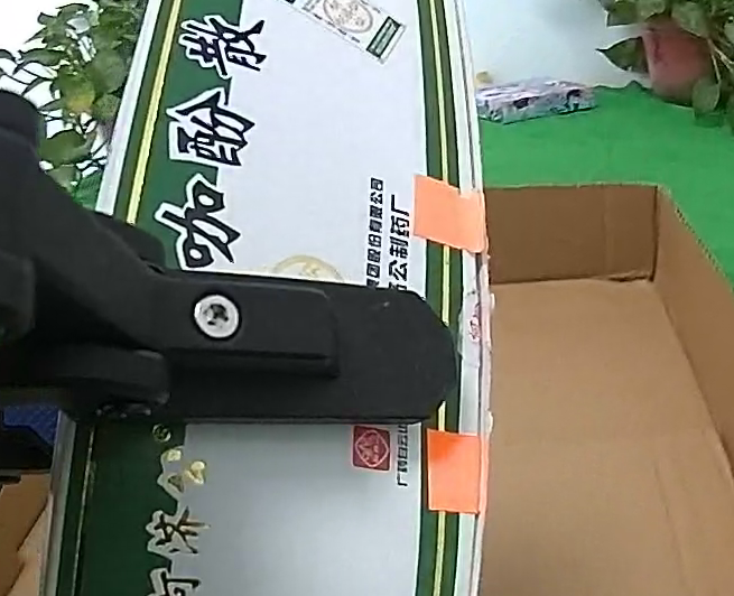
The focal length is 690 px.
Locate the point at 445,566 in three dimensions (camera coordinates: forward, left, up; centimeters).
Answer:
(9.5, -1.2, -3.8)

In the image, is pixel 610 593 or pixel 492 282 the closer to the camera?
pixel 610 593

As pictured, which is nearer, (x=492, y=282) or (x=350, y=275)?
(x=350, y=275)

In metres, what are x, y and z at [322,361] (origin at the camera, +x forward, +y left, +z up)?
(0.084, 0.005, -0.008)

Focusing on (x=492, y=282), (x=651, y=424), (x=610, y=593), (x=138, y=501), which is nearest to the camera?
(x=138, y=501)

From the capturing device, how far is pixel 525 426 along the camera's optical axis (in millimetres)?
355

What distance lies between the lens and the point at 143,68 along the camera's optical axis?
0.106 metres

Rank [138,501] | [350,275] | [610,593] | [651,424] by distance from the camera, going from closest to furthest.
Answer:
[138,501] → [350,275] → [610,593] → [651,424]

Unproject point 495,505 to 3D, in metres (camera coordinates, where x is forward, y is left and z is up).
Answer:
(0.307, -0.062, -0.094)

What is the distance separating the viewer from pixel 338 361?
89mm

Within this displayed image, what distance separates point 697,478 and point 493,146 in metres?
0.613

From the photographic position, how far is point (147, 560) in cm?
8.0

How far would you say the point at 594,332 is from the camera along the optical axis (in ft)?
1.387

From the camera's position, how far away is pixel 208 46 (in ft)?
0.365

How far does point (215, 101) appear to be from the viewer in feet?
0.353

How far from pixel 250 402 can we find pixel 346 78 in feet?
0.209

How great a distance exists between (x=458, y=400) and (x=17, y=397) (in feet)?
0.213

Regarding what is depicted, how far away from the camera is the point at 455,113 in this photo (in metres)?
0.127

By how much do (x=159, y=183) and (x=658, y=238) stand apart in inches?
16.73

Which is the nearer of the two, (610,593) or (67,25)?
(610,593)

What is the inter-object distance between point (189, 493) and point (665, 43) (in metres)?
1.113

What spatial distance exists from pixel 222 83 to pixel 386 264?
4.0 centimetres

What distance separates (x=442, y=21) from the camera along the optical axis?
13.6cm
